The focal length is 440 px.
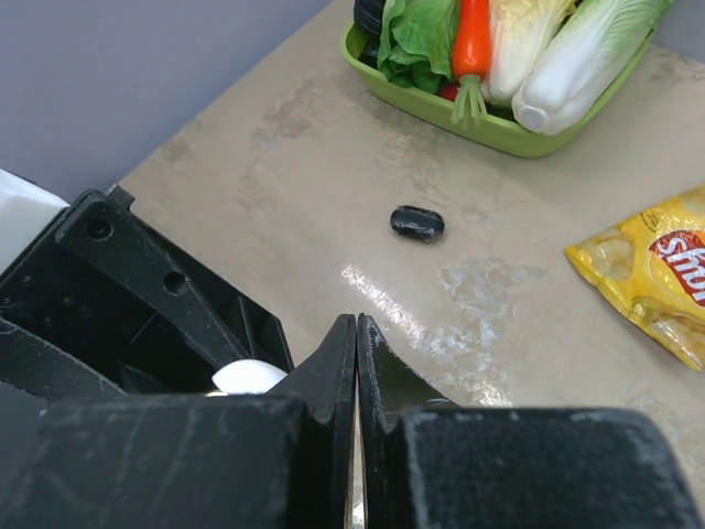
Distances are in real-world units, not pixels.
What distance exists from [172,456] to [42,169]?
75.3cm

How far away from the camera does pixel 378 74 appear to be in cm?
54.9

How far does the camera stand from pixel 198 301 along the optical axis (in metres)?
0.16

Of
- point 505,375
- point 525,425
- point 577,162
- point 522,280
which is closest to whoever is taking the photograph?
point 525,425

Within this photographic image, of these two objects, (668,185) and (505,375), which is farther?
(668,185)

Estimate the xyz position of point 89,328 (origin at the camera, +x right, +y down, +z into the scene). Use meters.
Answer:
(-0.110, 0.023, 0.174)

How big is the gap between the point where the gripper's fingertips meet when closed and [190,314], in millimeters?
64

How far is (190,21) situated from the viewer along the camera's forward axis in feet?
2.10

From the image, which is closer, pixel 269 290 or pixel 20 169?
pixel 269 290

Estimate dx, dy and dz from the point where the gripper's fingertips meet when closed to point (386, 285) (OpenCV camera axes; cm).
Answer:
(3.1, 0.0, 36.8)

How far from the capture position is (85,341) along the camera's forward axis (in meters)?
0.17

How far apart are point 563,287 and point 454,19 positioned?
0.33 meters

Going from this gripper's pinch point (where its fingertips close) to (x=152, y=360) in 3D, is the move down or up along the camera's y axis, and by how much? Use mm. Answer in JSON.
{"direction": "down", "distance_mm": 22}

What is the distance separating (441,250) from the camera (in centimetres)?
52.1

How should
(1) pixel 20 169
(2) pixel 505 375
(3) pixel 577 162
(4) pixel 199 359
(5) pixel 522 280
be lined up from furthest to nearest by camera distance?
(1) pixel 20 169 → (3) pixel 577 162 → (5) pixel 522 280 → (2) pixel 505 375 → (4) pixel 199 359

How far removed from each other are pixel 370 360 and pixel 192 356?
13.2cm

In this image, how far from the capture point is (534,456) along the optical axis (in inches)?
1.22

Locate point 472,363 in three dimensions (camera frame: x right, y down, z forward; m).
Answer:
(0.118, 0.098, 0.462)

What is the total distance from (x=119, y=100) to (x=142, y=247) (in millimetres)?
602

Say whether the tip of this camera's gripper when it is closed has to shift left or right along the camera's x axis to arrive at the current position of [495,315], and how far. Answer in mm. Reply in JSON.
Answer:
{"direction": "right", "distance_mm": 149}

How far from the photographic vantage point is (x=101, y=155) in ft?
2.18

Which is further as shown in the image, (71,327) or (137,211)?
(137,211)

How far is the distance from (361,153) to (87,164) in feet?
1.39

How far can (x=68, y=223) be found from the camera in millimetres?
151

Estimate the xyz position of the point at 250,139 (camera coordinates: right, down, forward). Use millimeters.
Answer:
(-169, -201, 659)

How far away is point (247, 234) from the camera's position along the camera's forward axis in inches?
23.20

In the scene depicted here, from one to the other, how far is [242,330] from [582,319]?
1.303ft
